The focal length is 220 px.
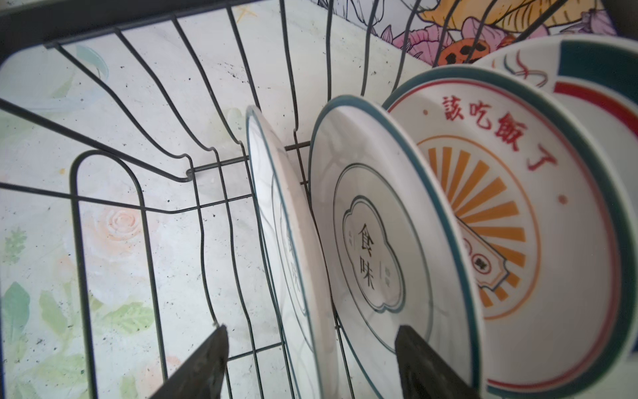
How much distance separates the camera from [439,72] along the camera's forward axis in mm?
116

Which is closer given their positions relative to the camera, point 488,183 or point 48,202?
point 488,183

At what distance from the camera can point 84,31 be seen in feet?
0.307

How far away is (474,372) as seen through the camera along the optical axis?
0.068 m

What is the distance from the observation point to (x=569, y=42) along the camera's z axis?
4.09 inches

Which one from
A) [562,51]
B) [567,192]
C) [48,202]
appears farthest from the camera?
[48,202]

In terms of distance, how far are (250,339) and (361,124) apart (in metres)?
0.217

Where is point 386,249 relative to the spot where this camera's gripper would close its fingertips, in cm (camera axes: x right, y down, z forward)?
(4.1, -3.1, 2.8)

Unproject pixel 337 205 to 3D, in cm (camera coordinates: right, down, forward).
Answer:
(1.9, -0.4, 17.3)

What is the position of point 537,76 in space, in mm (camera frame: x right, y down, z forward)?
(118, -66, 117)

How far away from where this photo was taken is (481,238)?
12.4 cm

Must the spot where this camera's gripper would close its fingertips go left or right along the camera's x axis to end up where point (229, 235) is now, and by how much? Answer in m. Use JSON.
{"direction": "left", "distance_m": 0.087}

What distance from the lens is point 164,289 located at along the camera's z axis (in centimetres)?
22.9

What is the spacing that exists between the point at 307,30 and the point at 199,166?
0.200m

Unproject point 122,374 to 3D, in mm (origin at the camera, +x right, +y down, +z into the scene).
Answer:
(-187, 150, 219)

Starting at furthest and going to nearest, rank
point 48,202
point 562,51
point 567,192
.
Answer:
point 48,202, point 562,51, point 567,192

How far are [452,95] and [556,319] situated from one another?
105 millimetres

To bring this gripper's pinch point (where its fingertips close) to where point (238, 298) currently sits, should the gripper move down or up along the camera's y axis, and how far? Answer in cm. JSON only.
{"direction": "down", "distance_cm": 3.3}

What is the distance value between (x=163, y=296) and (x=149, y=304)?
1.6cm

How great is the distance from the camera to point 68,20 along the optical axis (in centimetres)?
9.2

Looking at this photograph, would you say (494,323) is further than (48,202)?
No

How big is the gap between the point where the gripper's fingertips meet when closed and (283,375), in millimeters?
165

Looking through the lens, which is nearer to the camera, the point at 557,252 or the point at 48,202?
the point at 557,252

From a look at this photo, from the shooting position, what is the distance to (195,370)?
6.5cm

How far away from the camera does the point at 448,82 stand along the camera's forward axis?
0.113 m

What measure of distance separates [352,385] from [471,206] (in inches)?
7.71

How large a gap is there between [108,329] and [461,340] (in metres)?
0.303
